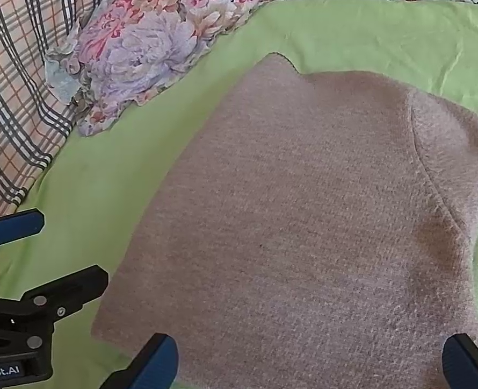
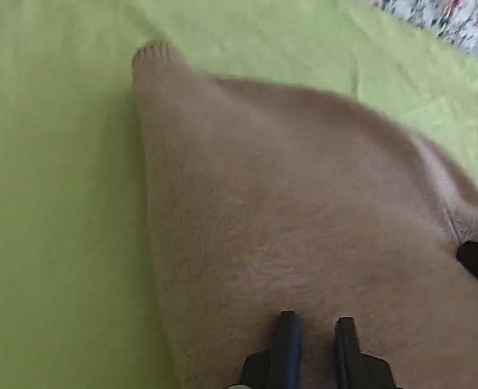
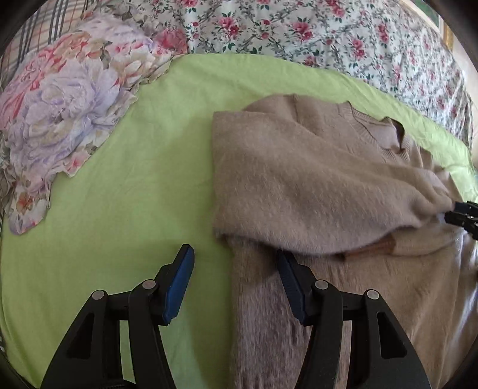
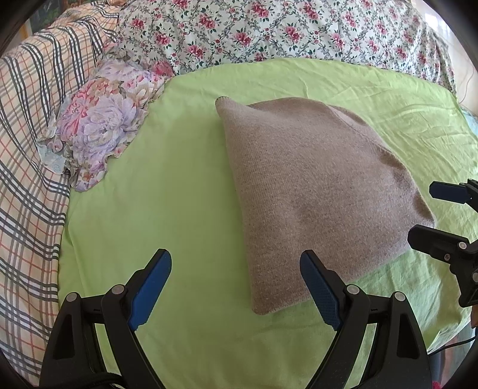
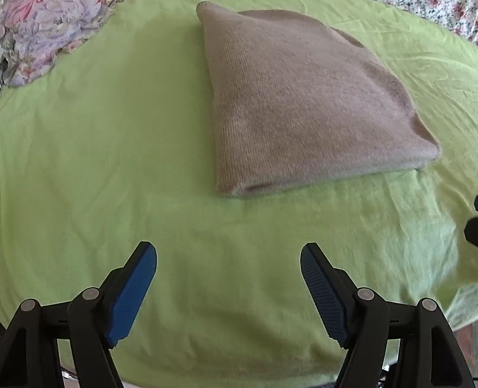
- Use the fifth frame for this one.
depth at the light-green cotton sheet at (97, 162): 19.3 cm.
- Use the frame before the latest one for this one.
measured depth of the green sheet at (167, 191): 26.3 cm.
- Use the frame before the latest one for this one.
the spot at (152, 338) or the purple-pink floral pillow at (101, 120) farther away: The purple-pink floral pillow at (101, 120).
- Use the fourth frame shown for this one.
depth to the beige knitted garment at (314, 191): 16.5 cm.
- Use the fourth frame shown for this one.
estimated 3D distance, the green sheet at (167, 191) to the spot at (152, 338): 20.3 cm.
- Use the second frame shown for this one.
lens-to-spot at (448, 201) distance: 19.2 cm.
